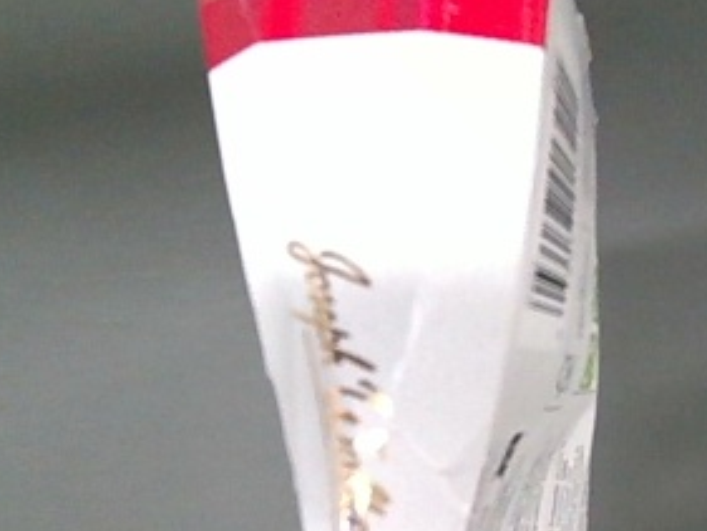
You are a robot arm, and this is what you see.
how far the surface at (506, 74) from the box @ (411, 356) 0.030 m
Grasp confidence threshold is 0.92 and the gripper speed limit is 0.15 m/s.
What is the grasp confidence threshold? 0.92
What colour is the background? Dark grey
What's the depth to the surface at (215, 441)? 0.426 m
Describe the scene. A mostly white package with a red band at the top is seen close up against a plain grey background. Shiny gold script runs down its front, and a barcode is printed on its right side. The image is slightly blurry, and the upper part of the white face is overexposed.
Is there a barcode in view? Yes, there is a barcode on the side of the package.
